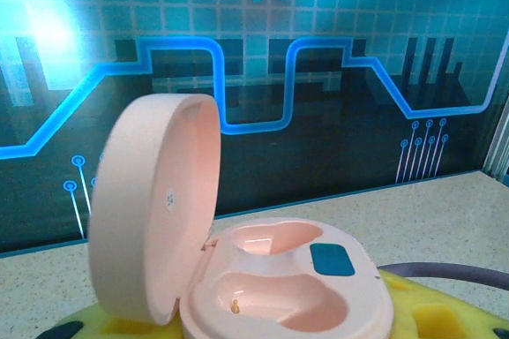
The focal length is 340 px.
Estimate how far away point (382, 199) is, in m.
0.679
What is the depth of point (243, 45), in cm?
50.9
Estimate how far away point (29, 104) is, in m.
0.445
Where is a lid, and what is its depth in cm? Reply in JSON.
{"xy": [141, 278], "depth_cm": 4.8}
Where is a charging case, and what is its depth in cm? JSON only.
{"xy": [273, 295], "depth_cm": 6.5}
